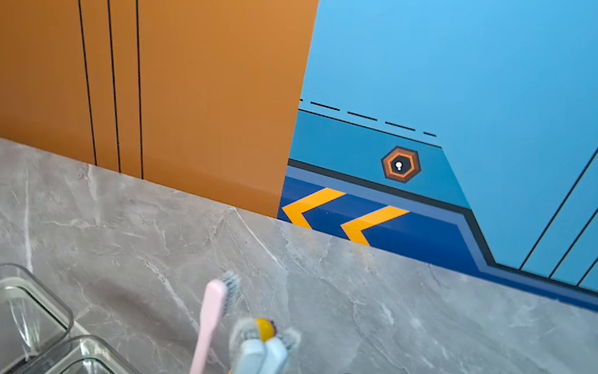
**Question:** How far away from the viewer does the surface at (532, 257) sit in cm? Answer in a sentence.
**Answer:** I'd say 50.5 centimetres.

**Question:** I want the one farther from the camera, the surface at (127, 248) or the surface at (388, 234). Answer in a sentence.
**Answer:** My answer is the surface at (388, 234).

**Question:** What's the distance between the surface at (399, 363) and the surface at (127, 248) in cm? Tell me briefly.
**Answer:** Somewhere around 30.8 centimetres.

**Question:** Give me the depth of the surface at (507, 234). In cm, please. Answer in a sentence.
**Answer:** I'd estimate 49.6 centimetres.

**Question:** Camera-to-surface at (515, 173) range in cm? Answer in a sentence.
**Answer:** It's about 45.5 centimetres away.

